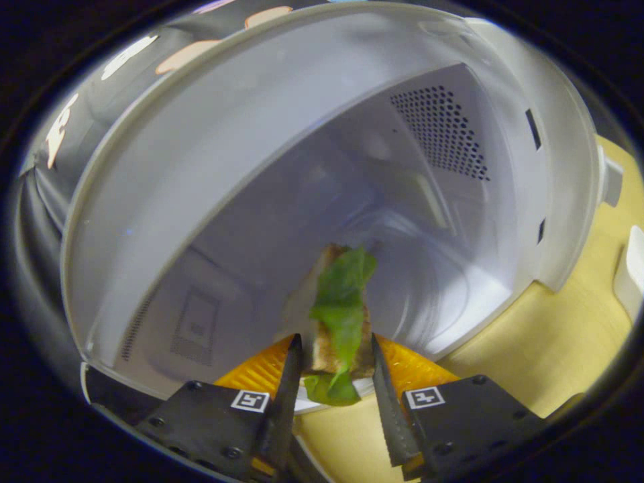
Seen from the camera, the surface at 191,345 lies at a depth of 17.1 cm.
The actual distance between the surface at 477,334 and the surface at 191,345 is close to 28.8 cm.
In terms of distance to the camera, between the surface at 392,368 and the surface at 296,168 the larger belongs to the surface at 296,168.
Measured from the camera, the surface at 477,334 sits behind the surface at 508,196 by 6.3 cm.
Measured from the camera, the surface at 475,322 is 13.0 cm away.
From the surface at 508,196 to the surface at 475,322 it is 11.8 cm.
